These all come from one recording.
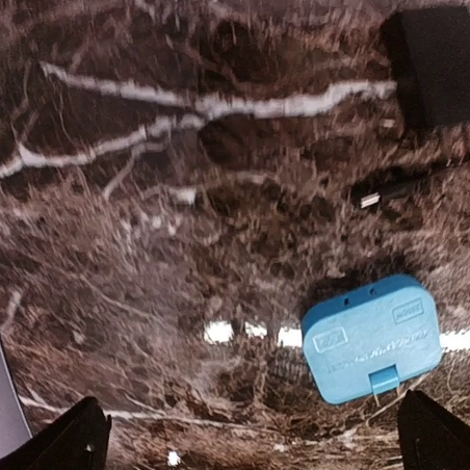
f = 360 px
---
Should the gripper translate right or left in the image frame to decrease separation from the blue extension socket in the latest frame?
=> Right.
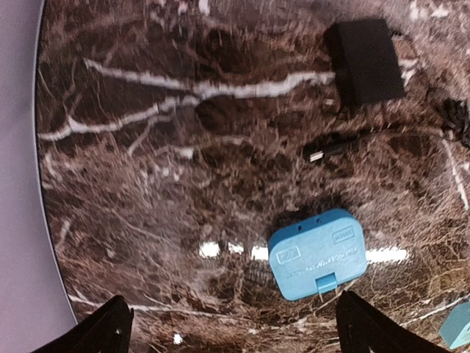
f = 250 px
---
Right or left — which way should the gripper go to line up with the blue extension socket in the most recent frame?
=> Right.
